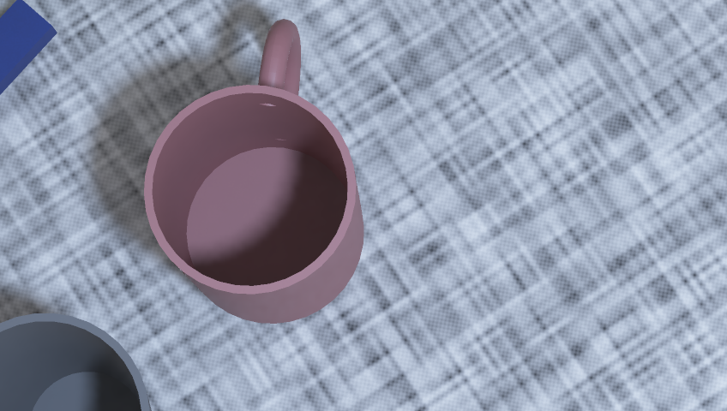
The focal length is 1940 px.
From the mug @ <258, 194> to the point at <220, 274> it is 3.7 centimetres.
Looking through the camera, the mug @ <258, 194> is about 81.0 centimetres away.
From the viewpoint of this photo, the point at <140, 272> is 81.1 centimetres away.
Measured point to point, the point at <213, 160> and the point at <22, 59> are 9.4 centimetres apart.
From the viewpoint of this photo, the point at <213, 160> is 79.6 centimetres away.
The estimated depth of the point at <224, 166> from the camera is 81.3 centimetres.
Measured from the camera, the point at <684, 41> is 82.0 centimetres away.
